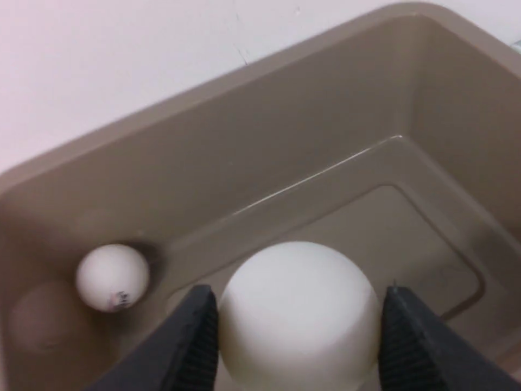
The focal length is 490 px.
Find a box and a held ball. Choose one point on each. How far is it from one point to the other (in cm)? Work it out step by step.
Box: pixel (202, 117), depth: about 29.5 cm
Held ball: pixel (299, 315), depth: about 10.5 cm
Gap across the image: about 9.4 cm
Depth gap = 29.5 - 10.5 = 19.0 cm
Straight-line distance = sqrt(gap across the image^2 + depth gap^2) = sqrt(9.4^2 + 19.0^2) = 21.2 cm
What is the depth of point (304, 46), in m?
0.307
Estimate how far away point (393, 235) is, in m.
0.335
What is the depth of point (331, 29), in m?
0.314
